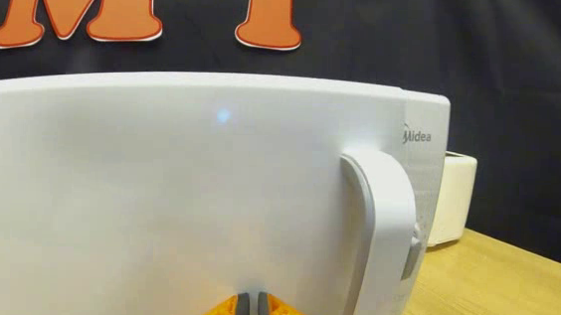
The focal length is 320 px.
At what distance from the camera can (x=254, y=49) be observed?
66.0 cm

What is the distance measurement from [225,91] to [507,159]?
2.865 ft

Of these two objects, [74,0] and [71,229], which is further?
[74,0]

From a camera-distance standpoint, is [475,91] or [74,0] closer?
[74,0]

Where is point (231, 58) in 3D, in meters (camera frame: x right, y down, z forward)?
(-0.101, -0.241, 0.642)

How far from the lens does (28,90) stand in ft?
0.359

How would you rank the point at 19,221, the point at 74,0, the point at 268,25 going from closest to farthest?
the point at 19,221 < the point at 74,0 < the point at 268,25

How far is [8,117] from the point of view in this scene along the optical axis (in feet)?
0.355

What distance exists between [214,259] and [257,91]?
9.4cm

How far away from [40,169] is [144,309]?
0.326 ft

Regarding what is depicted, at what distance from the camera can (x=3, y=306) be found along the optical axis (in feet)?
0.377

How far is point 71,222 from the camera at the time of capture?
124 millimetres

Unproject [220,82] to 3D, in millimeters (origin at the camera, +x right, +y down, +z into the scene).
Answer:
(-26, -38, 136)

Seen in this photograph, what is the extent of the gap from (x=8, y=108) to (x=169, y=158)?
8.6cm

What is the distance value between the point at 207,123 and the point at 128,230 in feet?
0.223

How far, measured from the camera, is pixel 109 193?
129 mm

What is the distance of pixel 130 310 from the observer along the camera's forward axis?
140 mm

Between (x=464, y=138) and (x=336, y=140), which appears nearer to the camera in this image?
(x=336, y=140)

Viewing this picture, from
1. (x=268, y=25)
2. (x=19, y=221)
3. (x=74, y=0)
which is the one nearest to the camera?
(x=19, y=221)

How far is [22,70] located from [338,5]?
2.432ft

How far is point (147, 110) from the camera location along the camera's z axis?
0.422ft

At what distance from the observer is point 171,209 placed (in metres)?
0.138

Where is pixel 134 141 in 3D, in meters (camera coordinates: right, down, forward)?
(-0.064, -0.008, 0.129)
